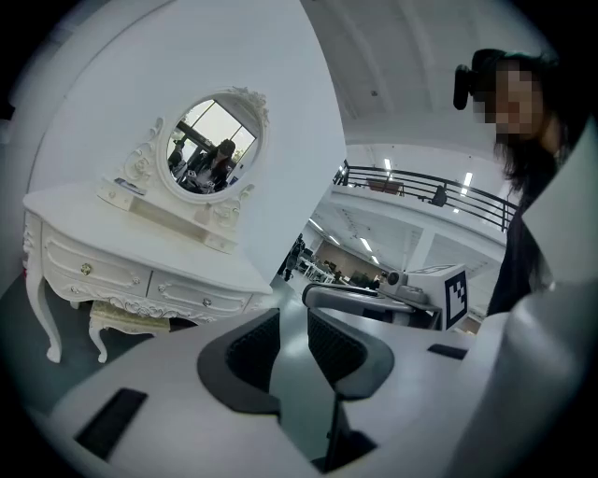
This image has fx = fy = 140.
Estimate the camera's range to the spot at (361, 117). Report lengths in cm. 351.0 centimeters
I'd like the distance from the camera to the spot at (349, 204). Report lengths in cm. 327.9 centimeters
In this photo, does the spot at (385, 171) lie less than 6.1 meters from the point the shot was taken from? yes
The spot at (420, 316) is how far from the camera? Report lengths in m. 0.101 meters
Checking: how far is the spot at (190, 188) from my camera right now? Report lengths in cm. 60.5 centimeters
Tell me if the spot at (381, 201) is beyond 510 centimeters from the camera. no
